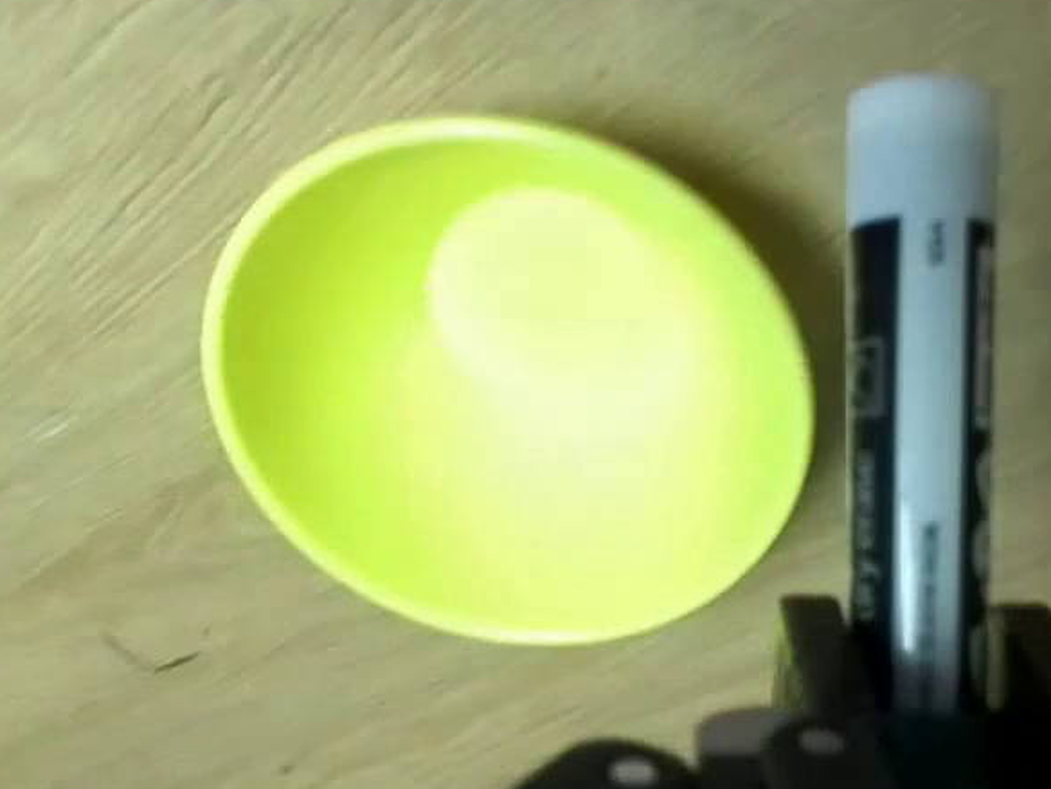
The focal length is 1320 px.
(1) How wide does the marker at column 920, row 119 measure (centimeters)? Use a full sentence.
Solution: The span of the marker at column 920, row 119 from edge to edge is 1.6 centimeters.
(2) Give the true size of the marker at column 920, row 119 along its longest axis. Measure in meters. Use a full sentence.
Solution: Judging from the image, the marker at column 920, row 119 is about 0.072 meters long.
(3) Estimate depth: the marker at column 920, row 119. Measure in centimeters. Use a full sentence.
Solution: Measured from the camera, the marker at column 920, row 119 is 14.8 centimeters away.
